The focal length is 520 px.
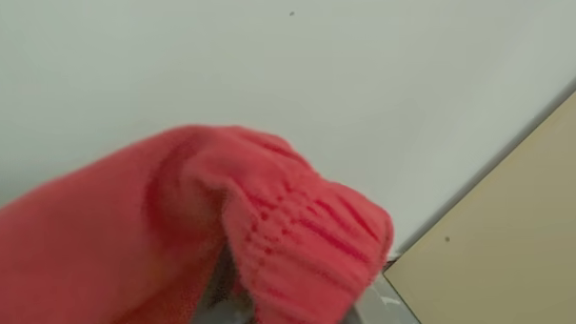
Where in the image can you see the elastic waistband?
(305, 236)

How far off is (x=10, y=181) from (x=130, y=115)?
0.15 meters

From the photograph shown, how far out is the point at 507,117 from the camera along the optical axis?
953mm

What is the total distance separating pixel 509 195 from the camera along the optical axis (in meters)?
0.95

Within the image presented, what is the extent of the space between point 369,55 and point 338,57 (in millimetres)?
43

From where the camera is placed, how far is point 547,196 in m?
0.91

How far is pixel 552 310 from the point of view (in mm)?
869

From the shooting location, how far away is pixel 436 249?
101.1 centimetres

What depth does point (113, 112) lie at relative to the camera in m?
0.57

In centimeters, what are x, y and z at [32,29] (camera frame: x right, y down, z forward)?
(-22.8, -11.8, 46.1)

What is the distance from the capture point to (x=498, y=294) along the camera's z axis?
0.93m

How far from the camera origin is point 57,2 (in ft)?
1.51

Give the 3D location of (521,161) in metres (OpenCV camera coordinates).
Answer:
(0.418, 0.001, 0.931)
